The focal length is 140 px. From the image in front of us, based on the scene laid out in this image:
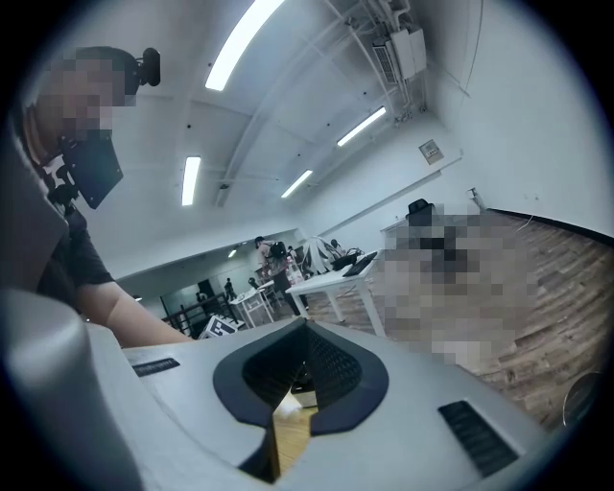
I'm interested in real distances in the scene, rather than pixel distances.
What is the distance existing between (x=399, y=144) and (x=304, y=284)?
450.1cm

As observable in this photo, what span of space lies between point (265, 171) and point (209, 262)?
5828 millimetres

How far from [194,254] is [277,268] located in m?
2.594

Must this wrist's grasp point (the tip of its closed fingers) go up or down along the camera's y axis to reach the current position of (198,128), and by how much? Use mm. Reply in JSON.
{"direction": "up", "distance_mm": 2116}

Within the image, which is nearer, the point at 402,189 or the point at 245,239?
the point at 402,189

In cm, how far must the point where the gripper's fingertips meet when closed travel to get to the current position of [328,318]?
233.8

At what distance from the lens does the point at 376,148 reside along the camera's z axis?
3.574m

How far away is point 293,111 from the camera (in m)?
2.258

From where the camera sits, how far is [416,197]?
3.310 m

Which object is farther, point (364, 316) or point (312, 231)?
point (312, 231)

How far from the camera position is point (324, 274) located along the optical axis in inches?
58.21

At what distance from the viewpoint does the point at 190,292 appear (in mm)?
6275

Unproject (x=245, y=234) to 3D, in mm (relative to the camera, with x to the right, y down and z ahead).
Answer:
(-1931, -310, 4452)

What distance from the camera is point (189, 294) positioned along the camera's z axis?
6.223 meters

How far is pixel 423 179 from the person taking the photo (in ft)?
10.073

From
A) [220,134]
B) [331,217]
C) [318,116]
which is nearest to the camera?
[220,134]

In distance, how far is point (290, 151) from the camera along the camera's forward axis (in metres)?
3.369

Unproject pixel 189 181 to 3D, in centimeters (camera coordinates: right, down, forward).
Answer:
(-192.3, -103.9, 192.2)

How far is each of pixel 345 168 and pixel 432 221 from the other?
3.259 m

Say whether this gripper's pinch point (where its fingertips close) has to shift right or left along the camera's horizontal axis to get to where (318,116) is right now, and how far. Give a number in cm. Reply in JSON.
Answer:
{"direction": "right", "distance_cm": 28.7}

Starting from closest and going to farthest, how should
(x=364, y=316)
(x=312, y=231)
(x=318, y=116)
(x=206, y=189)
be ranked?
(x=364, y=316) < (x=318, y=116) < (x=206, y=189) < (x=312, y=231)

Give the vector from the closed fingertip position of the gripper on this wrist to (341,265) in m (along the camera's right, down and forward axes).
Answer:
(0.327, 0.136, 1.159)

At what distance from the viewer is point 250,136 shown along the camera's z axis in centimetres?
240.3

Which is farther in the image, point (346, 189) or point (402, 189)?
point (346, 189)

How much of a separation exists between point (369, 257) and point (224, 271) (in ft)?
23.324

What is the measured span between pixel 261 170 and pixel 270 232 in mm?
2153

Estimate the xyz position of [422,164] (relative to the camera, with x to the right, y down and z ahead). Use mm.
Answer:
(3144, -2138, 2964)
